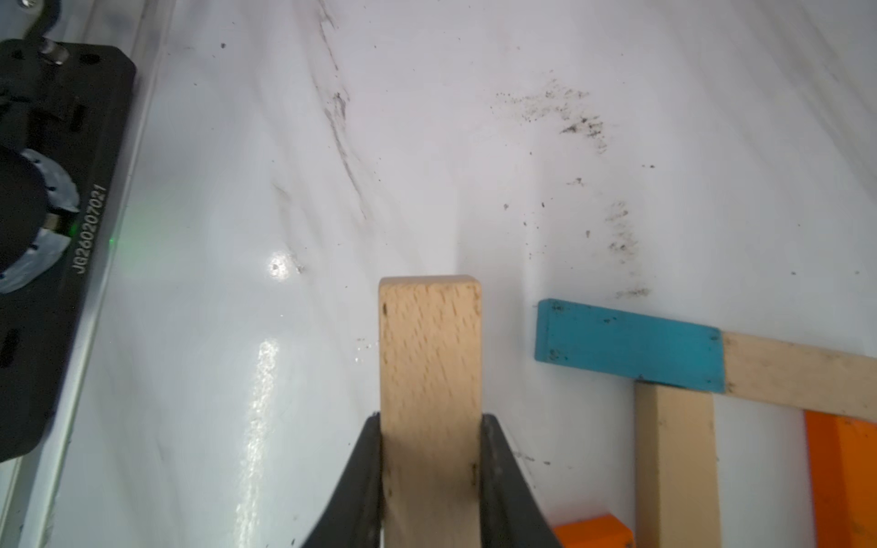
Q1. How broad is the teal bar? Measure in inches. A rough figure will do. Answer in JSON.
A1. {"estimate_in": 1}

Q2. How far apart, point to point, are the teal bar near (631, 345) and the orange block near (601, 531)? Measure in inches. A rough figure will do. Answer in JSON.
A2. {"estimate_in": 3}

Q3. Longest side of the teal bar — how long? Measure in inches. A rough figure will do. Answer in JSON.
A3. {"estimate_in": 4}

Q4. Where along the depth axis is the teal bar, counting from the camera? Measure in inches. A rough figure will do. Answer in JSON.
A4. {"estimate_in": 6}

